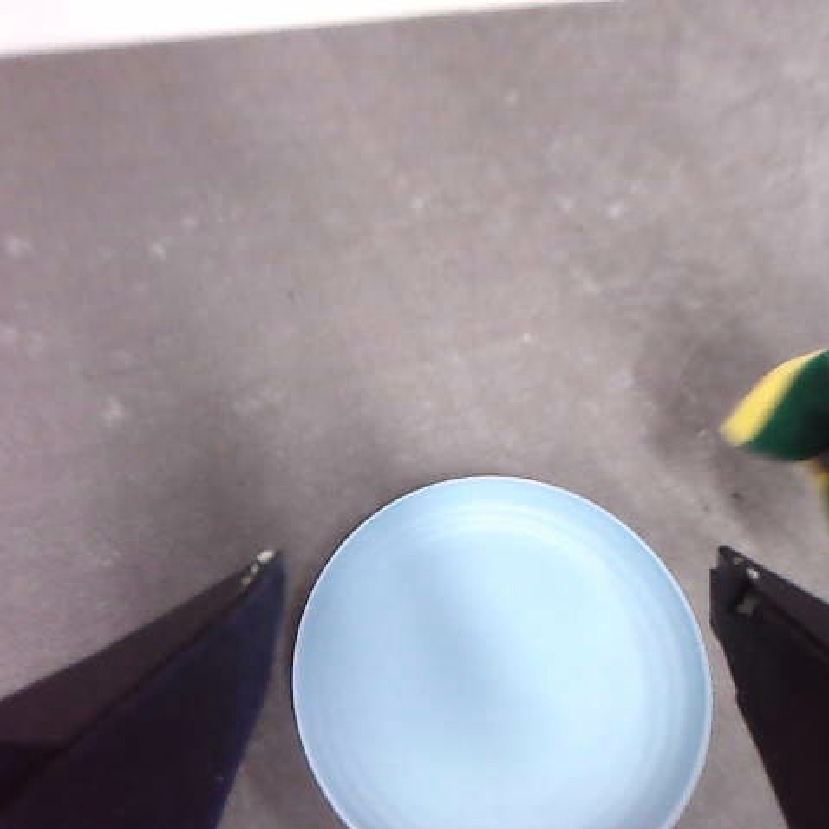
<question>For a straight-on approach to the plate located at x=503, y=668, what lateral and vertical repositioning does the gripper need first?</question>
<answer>Just 0.2 cm right and 18.5 cm down.</answer>
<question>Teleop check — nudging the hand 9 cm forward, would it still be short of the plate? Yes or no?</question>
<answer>Yes.</answer>
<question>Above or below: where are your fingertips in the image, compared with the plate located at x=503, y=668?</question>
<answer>In the image, the fingertips are above the plate located at x=503, y=668.</answer>
